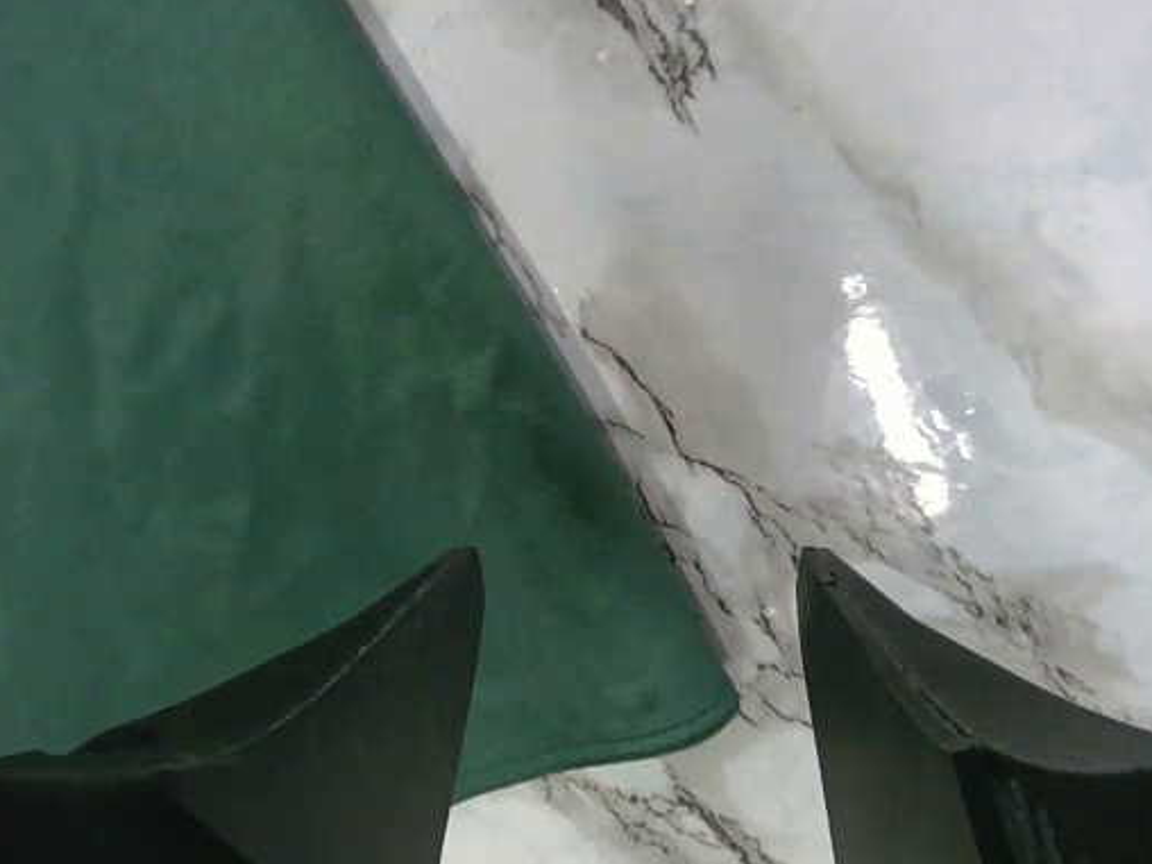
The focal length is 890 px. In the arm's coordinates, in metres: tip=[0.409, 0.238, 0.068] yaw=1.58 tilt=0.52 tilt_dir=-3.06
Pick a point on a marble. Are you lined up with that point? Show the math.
Marble: at (946, 236)
Going straight down, the gripper lands at: (652, 465)
Gap right in the image ≈ 0.058 m
Gap up in the image ≈ 0.049 m
Image right, in the arm's axes = (cos(yaw), sin(yaw)) = (cos(1.58), sin(1.58)) = (-0.009, 1.000)
Image up, in the arm's axes = (-sin(yaw), cos(yaw)) = (-1.000, -0.009)
Move = gap right × image right + gap up × image up = 0.058 × (-0.009, 1.000) + 0.049 × (-1.000, -0.009) = (-0.050, 0.058) m
Goal = tip + move = (0.409, 0.238) + (-0.050, 0.058) = (0.359, 0.296) m
Length of the move = √((-0.050)² + 0.058²) = 0.077 m
Lined up (within 0.02 m)? 0.077 ≥ 0.02, so no
